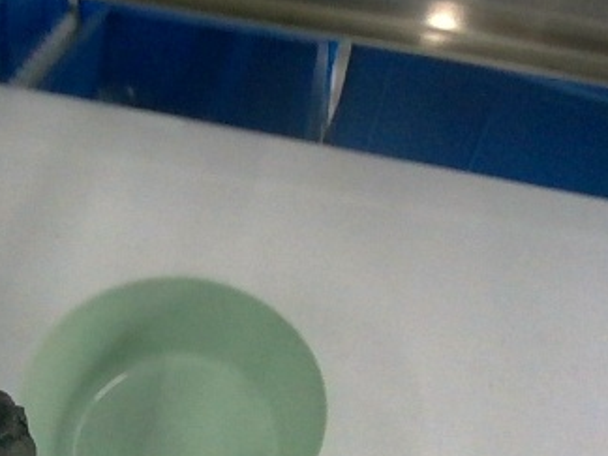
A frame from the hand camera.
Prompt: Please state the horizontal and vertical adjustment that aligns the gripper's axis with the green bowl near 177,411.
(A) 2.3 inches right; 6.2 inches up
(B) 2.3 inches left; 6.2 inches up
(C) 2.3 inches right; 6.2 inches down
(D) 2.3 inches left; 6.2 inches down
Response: D

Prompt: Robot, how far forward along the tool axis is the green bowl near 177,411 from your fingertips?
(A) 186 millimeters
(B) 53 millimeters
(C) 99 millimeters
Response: A

